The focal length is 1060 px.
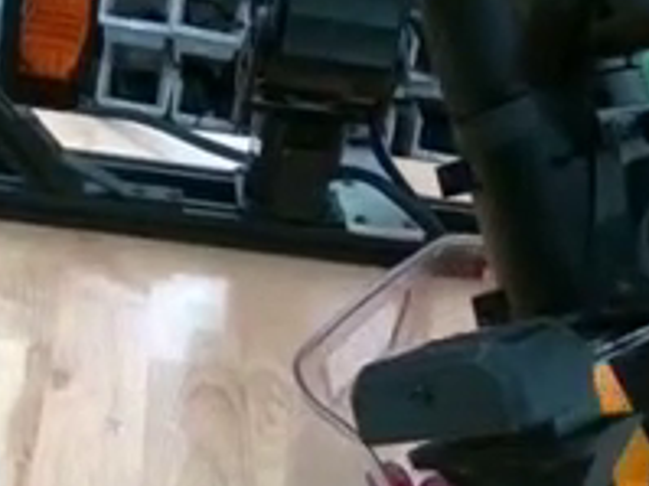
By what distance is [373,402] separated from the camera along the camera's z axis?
277 mm

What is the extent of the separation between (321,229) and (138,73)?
1900 mm

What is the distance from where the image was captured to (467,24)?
0.305m

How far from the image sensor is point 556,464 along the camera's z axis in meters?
0.279

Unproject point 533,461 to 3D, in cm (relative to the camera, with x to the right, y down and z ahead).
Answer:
(5.4, 5.8, 28.1)

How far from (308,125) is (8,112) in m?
0.174

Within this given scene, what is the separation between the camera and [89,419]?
0.460m

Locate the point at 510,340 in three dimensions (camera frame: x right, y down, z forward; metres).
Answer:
(0.044, 0.024, 0.259)

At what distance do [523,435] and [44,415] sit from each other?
0.257 metres

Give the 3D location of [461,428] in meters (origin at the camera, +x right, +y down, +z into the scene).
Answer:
(0.032, 0.045, 0.258)

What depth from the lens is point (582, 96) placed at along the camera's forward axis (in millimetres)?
298

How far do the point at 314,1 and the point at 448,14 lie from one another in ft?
0.880

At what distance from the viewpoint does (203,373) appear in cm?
51.2

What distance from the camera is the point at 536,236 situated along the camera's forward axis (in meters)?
0.303

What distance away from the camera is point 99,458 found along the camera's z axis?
1.431 feet

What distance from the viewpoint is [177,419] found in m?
0.475
